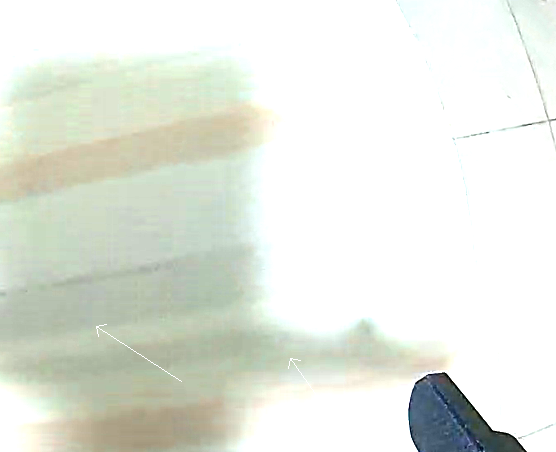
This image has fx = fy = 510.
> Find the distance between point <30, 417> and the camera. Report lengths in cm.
14.6 cm
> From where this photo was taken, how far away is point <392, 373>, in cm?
15.2 cm
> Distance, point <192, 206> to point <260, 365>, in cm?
5.2 cm
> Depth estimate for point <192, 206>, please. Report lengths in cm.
15.2 cm
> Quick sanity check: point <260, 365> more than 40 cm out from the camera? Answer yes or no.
no
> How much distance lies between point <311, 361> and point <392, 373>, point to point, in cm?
2.6 cm
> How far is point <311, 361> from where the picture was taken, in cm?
15.1 cm
